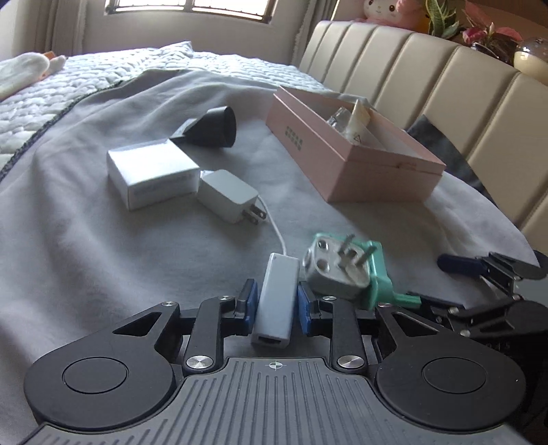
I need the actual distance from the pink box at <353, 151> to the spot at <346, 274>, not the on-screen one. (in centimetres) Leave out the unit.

12.8

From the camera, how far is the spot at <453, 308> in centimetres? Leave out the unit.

14.4

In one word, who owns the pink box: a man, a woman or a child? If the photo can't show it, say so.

Unknown

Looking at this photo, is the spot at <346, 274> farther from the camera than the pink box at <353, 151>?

no

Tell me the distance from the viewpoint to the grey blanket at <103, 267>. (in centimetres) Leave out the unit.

12.7

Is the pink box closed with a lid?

No, it's open.

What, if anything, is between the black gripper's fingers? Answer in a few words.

A white, rounded rectangular object

